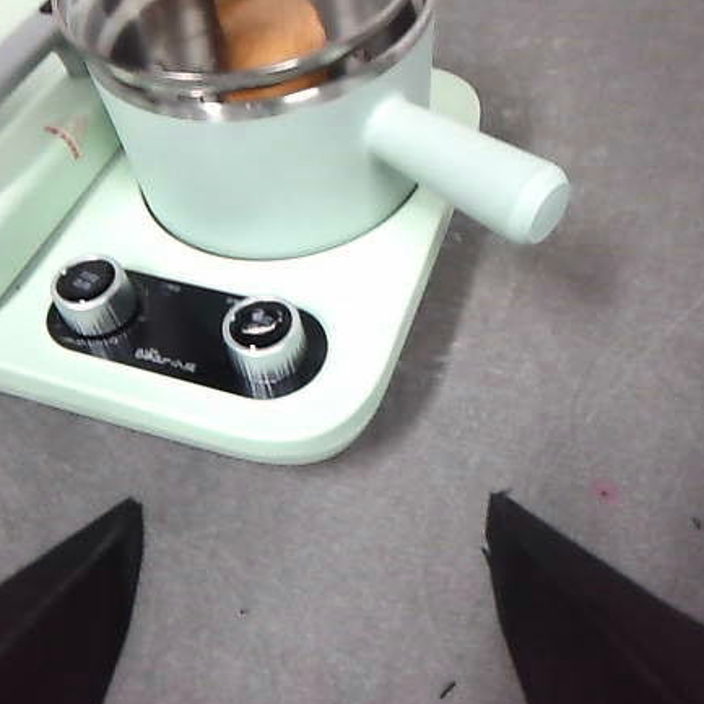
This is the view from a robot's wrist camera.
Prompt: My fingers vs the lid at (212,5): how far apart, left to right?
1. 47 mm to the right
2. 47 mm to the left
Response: 2

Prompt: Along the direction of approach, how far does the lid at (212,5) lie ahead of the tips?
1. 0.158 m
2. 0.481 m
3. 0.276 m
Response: 3

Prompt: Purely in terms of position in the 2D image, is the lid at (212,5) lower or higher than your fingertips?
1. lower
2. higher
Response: 2

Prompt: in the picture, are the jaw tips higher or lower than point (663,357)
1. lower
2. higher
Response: 1

